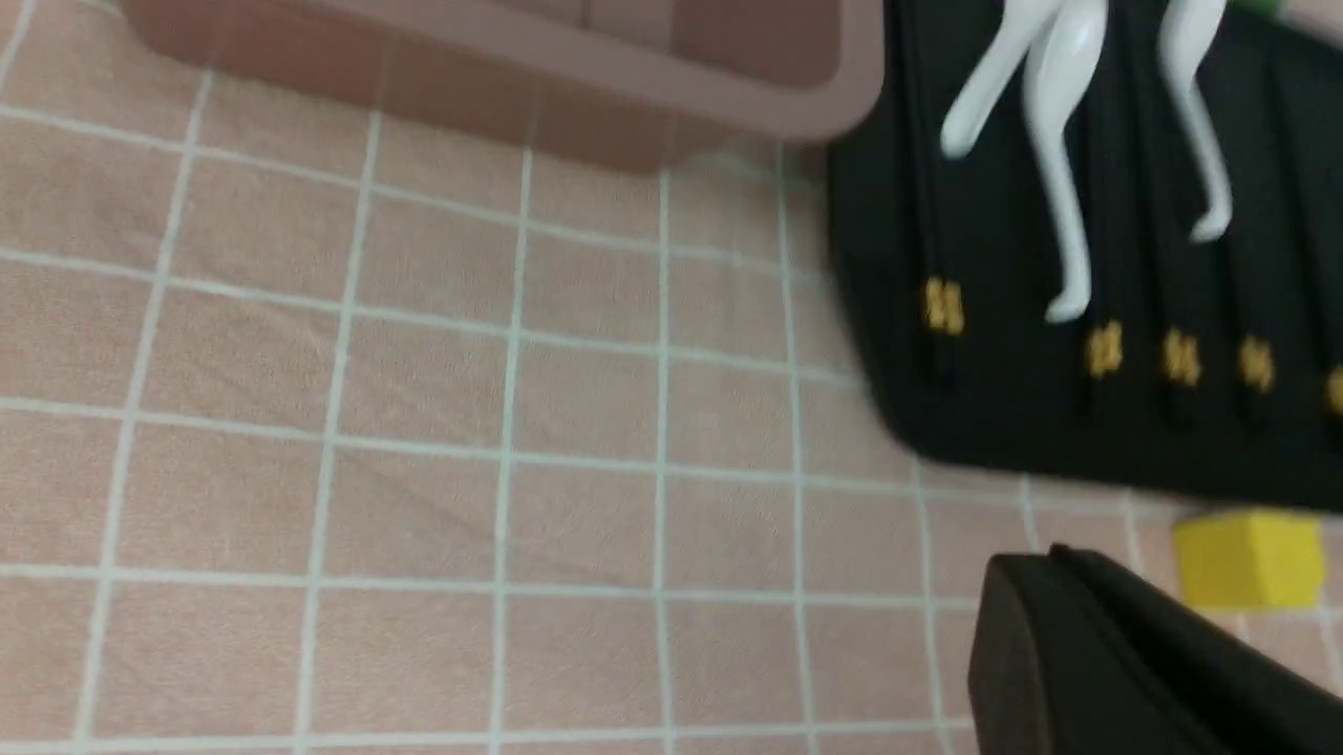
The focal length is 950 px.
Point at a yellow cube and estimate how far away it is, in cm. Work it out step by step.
Position in the image: (1250, 560)
Opposite edges: (1246, 510), (1252, 612)
Size in pixels = √((1252 − 1246)² + (612 − 510)²) = 102 px
Physical size ≈ 3.6 cm
Depth = focal length × physical size / size in pixels = 950 × 3.6 / 102 = 33.5 cm
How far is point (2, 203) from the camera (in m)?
0.243
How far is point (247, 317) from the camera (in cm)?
25.6
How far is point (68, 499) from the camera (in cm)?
23.0
